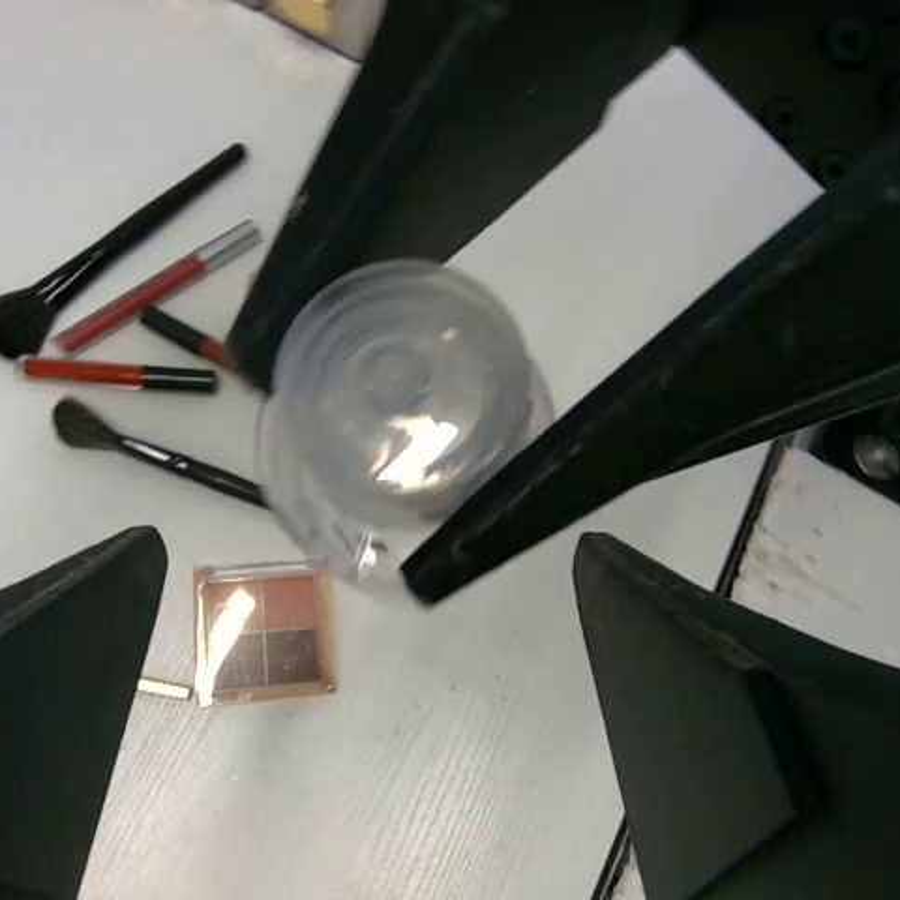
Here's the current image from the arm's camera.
The fingertips would draw even with the black fan brush at pixel (75, 422) after a forward move of 0.170 metres.
The axial distance from the jaws to the big black brush at pixel (14, 323) is 0.219 metres.
